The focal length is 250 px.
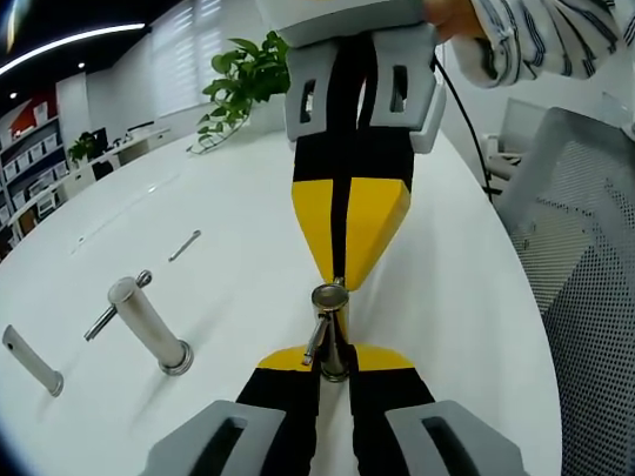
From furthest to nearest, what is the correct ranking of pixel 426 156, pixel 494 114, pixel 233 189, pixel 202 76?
pixel 202 76 > pixel 494 114 > pixel 426 156 > pixel 233 189

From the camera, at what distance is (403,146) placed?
8.6 cm

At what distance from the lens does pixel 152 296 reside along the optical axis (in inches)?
6.98

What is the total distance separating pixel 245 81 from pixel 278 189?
1.711ft

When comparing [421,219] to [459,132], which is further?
[459,132]

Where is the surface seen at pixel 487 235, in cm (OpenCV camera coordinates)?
(17.2, -0.2, 21.1)

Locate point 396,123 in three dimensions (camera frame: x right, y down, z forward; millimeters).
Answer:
(31, -45, 88)

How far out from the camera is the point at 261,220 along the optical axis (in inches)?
10.60

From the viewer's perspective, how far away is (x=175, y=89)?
2668 mm

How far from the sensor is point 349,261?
9.6cm

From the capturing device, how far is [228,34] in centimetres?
205.8

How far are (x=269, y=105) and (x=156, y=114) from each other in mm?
3668

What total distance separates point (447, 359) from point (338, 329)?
80 millimetres

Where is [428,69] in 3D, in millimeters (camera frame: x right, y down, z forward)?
(46, -72, 81)

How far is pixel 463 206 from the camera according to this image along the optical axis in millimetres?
265

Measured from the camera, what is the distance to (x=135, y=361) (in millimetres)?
124

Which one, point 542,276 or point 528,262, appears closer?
point 542,276

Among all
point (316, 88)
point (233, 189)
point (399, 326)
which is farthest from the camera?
point (233, 189)

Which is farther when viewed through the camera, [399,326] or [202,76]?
[202,76]

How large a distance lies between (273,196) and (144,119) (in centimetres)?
445.9

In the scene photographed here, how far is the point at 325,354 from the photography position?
0.107 m

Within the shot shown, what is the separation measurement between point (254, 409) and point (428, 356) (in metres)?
0.107

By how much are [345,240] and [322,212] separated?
15 millimetres
